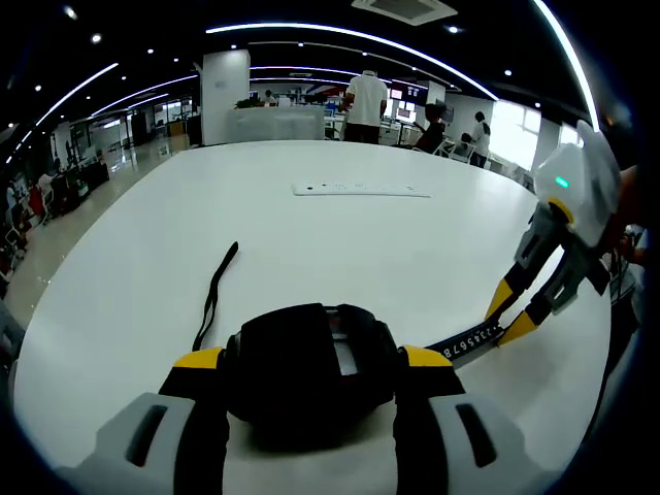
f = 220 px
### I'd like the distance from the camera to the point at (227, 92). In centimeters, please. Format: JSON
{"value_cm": 411.0}

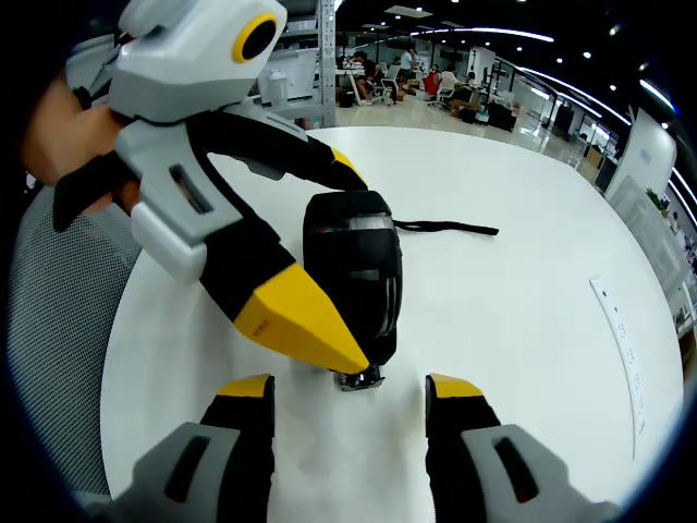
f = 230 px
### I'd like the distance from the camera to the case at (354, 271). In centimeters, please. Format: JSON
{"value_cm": 9.5}

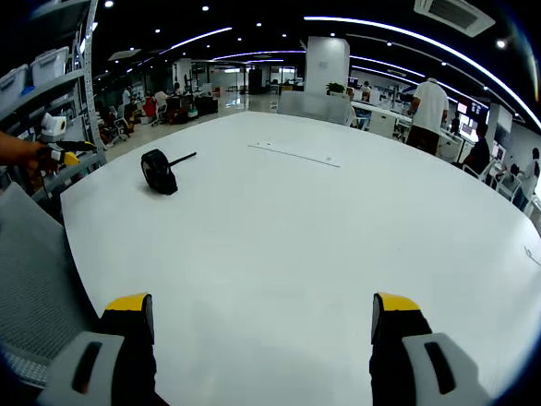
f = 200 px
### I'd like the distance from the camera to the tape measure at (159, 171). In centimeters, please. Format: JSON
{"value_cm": 35.4}

